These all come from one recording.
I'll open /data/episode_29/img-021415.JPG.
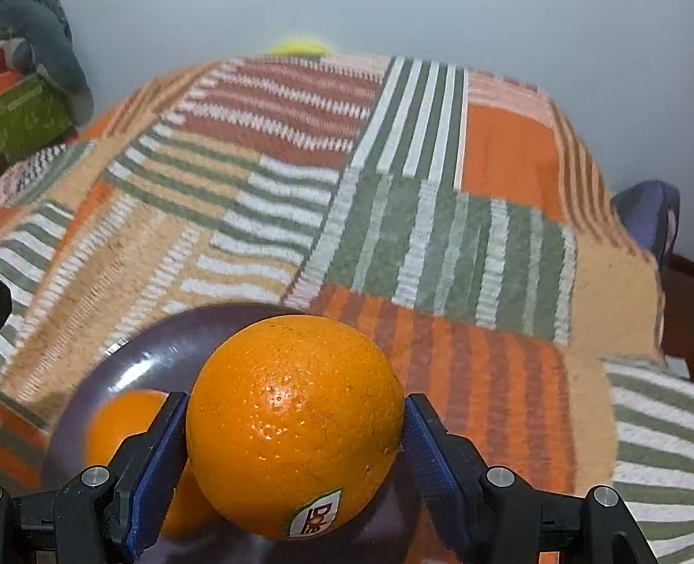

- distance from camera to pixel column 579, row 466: 16.3 cm
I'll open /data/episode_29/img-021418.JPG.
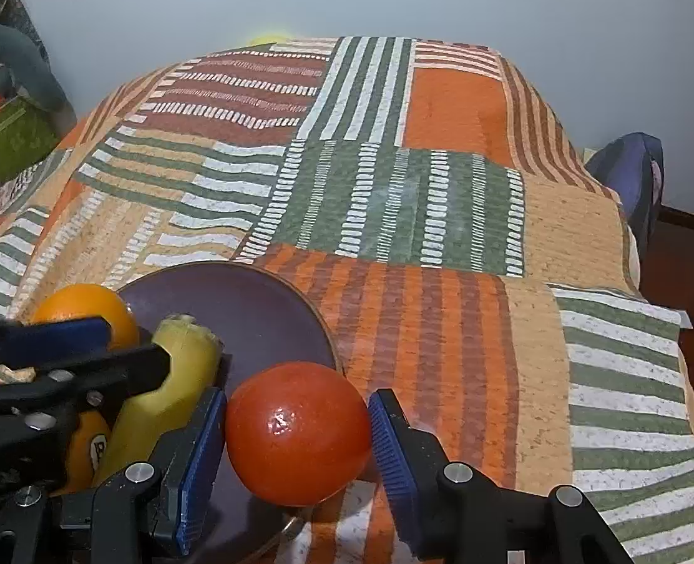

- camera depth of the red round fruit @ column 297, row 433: 9.7 cm
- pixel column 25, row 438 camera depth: 5.3 cm
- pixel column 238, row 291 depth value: 21.8 cm
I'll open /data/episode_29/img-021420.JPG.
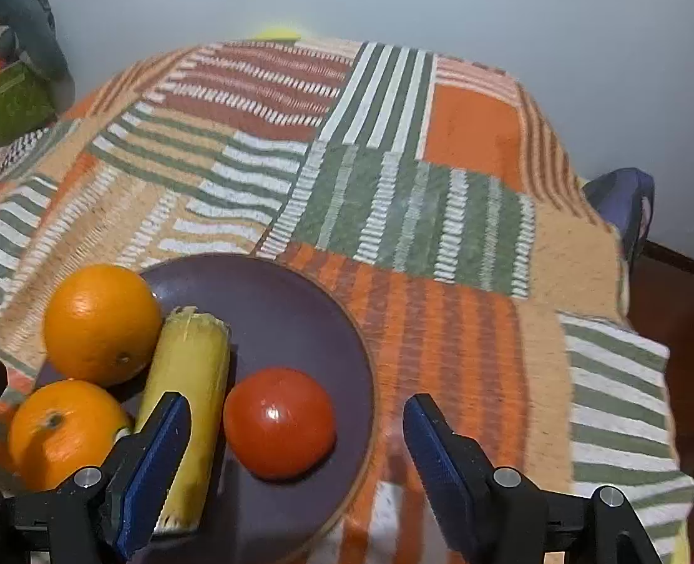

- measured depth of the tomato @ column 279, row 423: 14.3 cm
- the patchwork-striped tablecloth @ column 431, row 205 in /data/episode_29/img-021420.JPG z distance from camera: 32.4 cm
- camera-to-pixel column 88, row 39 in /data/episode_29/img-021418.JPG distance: 96.1 cm
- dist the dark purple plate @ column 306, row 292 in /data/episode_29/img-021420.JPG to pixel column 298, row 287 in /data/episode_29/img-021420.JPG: 0.6 cm
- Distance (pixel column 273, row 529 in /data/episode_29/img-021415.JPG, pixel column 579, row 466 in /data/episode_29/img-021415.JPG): 17.0 cm
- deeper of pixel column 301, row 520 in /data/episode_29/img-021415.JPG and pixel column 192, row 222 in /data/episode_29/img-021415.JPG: pixel column 192, row 222 in /data/episode_29/img-021415.JPG
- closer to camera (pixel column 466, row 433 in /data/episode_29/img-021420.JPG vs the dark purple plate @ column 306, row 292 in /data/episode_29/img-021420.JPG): pixel column 466, row 433 in /data/episode_29/img-021420.JPG
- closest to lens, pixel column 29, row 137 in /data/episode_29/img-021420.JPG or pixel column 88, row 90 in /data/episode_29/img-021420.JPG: pixel column 29, row 137 in /data/episode_29/img-021420.JPG
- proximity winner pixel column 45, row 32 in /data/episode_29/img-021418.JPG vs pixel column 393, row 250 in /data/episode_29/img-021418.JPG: pixel column 393, row 250 in /data/episode_29/img-021418.JPG
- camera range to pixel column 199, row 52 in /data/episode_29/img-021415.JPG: 105.4 cm
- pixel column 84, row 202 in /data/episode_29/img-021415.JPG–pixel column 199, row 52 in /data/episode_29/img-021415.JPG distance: 109.4 cm
